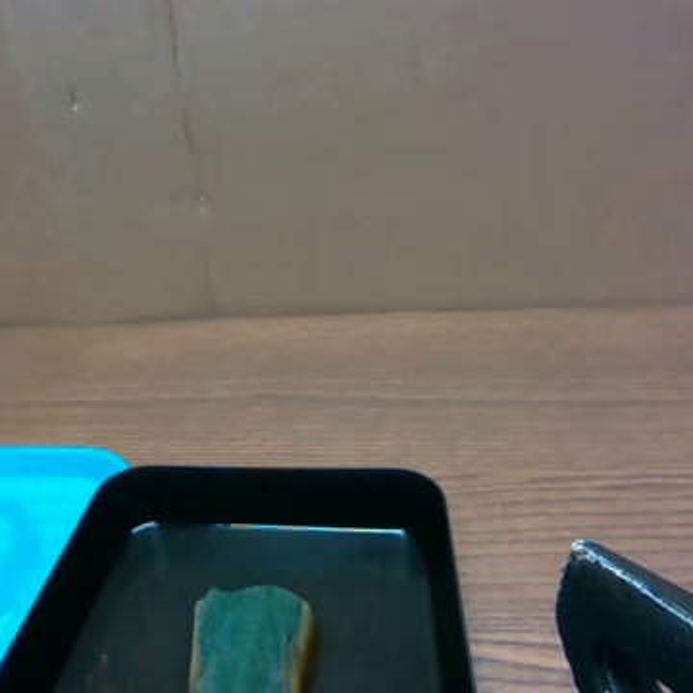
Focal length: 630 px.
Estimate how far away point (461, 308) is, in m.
0.62
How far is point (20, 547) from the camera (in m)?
0.36
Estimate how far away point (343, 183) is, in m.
0.58
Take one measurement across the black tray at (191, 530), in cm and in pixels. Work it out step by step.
True span ≈ 19.2 cm
Edge pixels: (49, 580), (457, 580)
Span in pixels = 457 − 49 = 408 px
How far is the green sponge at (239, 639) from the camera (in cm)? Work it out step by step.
True span ≈ 5.0 cm
Edge pixels: (195, 639), (312, 639)
Span in pixels = 312 − 195 = 117 px
Depth = focal length × true span / span in pixels = 630 × 5.0 / 117 = 26.9 cm
